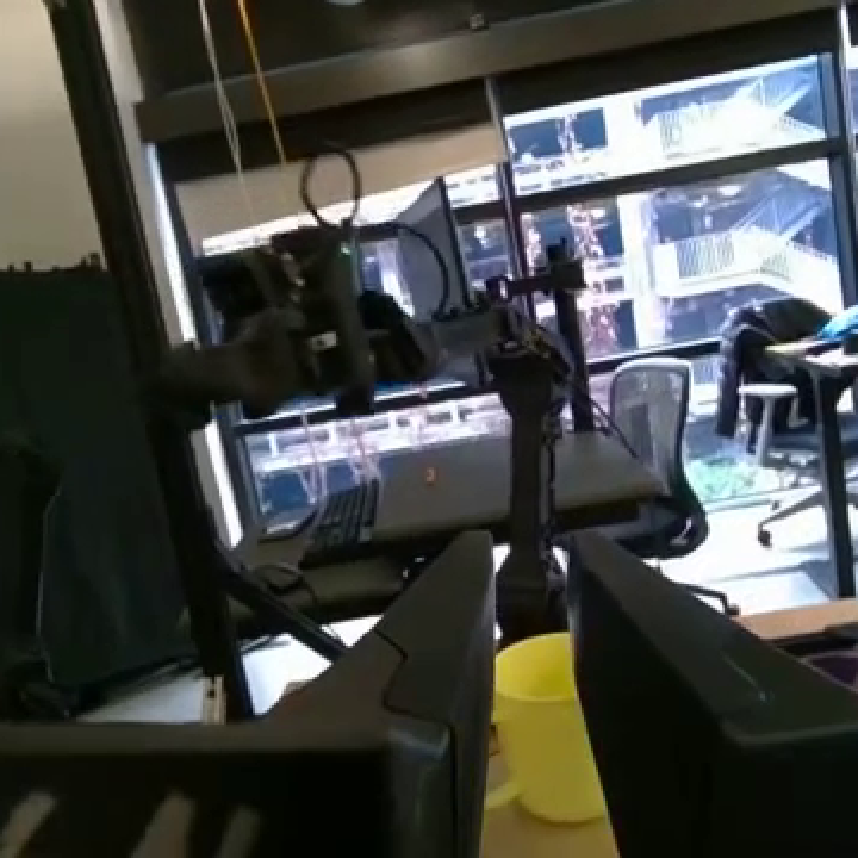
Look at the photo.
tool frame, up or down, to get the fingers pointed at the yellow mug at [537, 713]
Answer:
Shift down.
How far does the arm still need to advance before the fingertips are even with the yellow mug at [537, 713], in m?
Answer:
Something like 0.272 metres.
